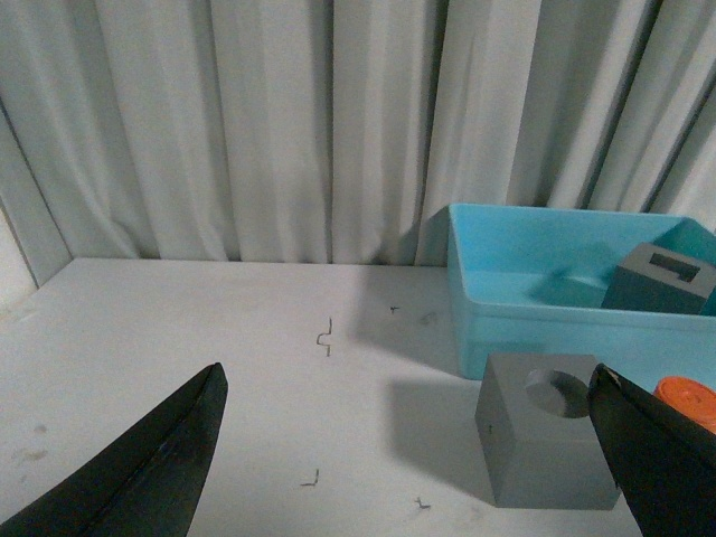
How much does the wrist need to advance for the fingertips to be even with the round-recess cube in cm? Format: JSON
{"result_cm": 13.7}

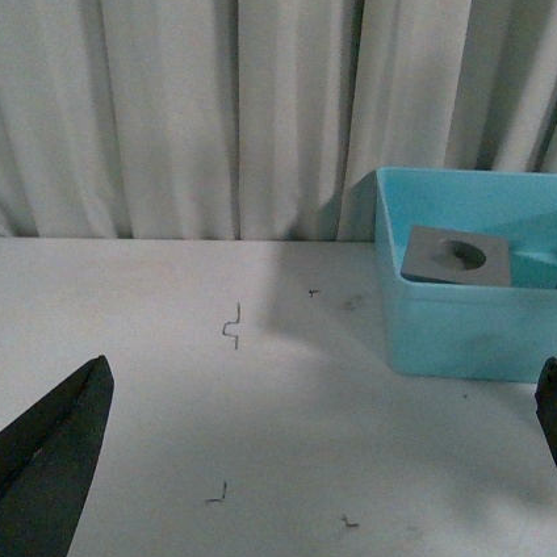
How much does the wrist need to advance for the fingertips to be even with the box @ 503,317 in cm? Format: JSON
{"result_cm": 25.2}

